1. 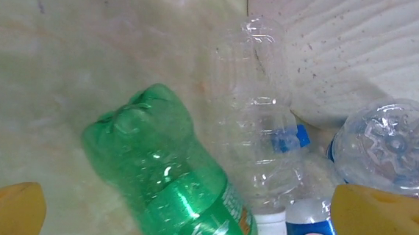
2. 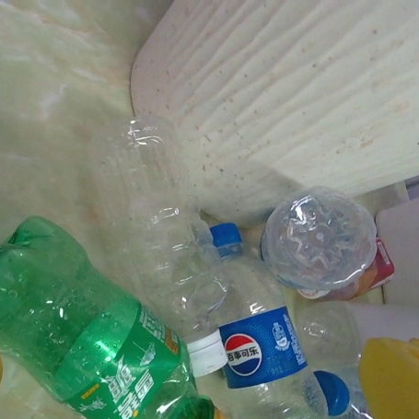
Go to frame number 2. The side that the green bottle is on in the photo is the left.
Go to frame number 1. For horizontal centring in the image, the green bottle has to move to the right.
